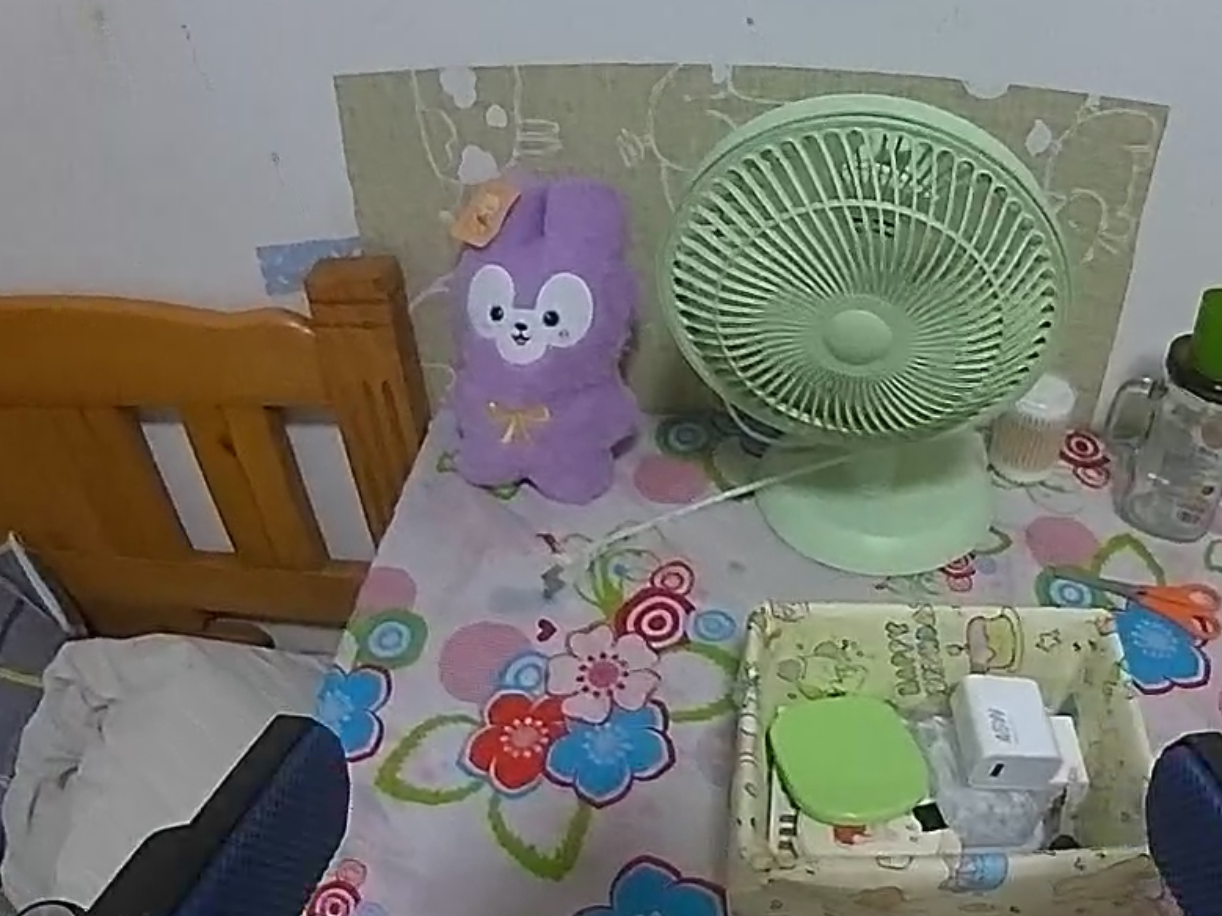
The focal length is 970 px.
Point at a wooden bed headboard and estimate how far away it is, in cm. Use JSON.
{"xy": [10, 403], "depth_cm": 73.4}
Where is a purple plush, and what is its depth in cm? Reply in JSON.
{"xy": [541, 410], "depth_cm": 65.6}
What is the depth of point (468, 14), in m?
0.588
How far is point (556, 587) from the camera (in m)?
0.630
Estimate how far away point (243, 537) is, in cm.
84.5
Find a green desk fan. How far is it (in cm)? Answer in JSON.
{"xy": [865, 268], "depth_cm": 46.2}
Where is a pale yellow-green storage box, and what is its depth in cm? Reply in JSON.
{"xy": [907, 657], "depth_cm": 50.8}
